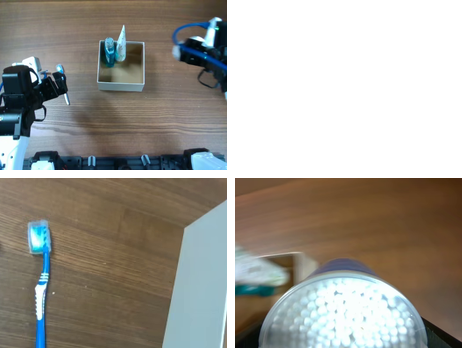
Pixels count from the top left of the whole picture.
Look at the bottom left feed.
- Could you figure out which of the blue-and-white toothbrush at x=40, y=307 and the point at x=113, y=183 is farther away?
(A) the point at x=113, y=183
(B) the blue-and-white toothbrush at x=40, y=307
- (A) the point at x=113, y=183
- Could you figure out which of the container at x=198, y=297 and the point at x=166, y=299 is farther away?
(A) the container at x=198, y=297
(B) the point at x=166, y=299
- (B) the point at x=166, y=299
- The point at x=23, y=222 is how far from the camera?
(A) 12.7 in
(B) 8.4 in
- (A) 12.7 in
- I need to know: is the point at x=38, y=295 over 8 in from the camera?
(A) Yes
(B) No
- (A) Yes
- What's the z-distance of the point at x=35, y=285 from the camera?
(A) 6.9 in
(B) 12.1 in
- (B) 12.1 in
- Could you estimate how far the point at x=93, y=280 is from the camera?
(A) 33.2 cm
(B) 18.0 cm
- (A) 33.2 cm
